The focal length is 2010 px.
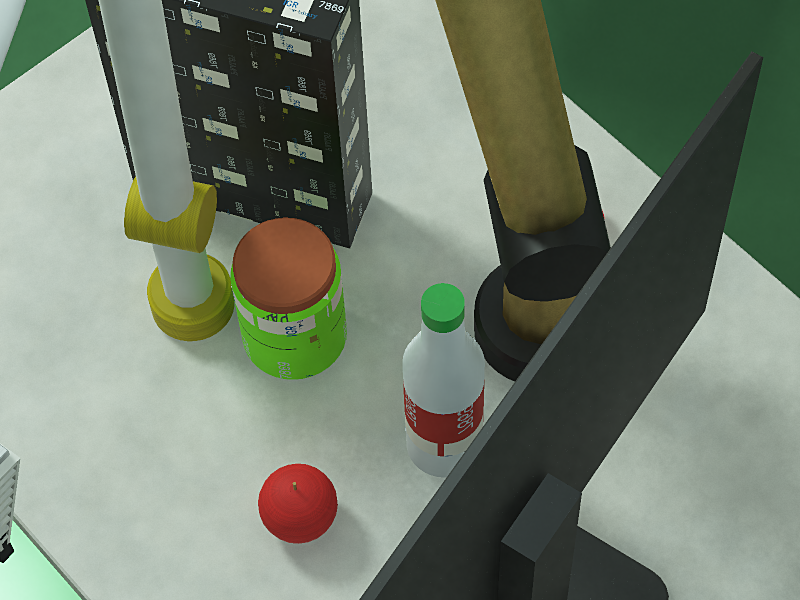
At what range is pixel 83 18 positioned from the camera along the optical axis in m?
2.843

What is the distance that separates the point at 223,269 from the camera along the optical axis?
1.625 metres

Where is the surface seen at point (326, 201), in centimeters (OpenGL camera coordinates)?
(-5.9, 7.9, -161.4)

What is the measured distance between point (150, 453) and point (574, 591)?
350 mm

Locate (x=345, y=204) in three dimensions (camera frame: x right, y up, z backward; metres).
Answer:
(-0.044, 0.076, -1.608)

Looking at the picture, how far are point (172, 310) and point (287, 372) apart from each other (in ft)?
0.345

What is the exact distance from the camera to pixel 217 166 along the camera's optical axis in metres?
1.623

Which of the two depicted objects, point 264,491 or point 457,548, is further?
point 264,491

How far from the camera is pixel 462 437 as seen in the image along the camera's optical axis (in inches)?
59.52

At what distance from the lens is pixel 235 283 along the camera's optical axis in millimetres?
1535

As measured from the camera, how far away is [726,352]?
1616 mm

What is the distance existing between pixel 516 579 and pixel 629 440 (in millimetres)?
325

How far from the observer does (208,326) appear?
161.4 centimetres

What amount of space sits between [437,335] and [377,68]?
43.0 centimetres

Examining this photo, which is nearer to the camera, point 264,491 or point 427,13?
point 264,491

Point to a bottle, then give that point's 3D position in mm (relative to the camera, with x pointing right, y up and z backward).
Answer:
(442, 384), at (30, -60, -1438)

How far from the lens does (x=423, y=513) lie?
3.499 ft

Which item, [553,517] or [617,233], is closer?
[553,517]
